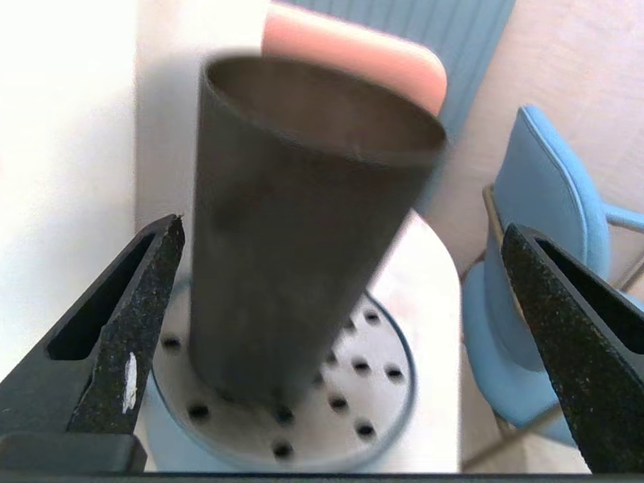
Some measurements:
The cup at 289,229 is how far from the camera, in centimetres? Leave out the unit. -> 13.8
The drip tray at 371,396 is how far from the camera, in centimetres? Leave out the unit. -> 20.5
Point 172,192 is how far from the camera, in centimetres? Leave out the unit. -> 17.6
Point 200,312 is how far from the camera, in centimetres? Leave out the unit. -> 18.2
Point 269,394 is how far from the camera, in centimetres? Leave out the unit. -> 19.2
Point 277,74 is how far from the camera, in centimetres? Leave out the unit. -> 17.2
